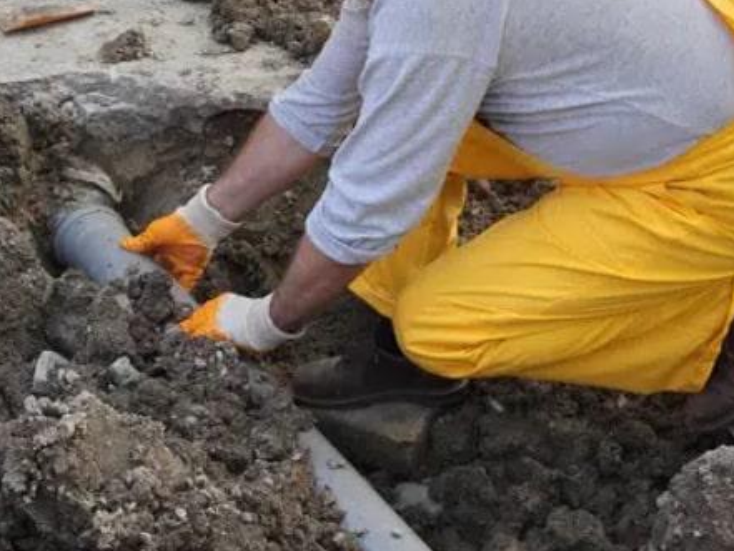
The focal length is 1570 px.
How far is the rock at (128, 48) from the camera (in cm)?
413.9
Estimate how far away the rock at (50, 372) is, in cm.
317.8
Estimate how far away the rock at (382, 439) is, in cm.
358.6
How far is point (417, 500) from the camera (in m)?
3.523
